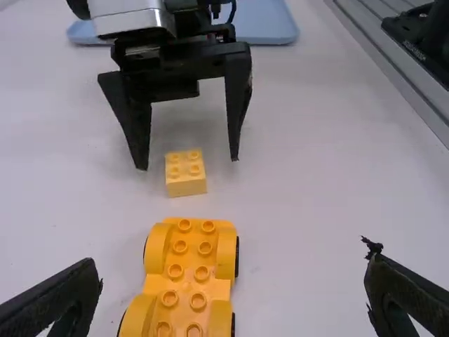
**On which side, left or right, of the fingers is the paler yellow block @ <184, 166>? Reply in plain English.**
From the hand's current position, the paler yellow block @ <184, 166> is to the left.

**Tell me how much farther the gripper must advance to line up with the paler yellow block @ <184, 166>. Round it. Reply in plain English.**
In the gripper's forward direction, the gap from the tips to the paler yellow block @ <184, 166> measures 0.14 m.

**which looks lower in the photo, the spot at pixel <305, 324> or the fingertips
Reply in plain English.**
The spot at pixel <305, 324> is lower in the photo.

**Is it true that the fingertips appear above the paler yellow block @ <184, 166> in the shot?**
No.

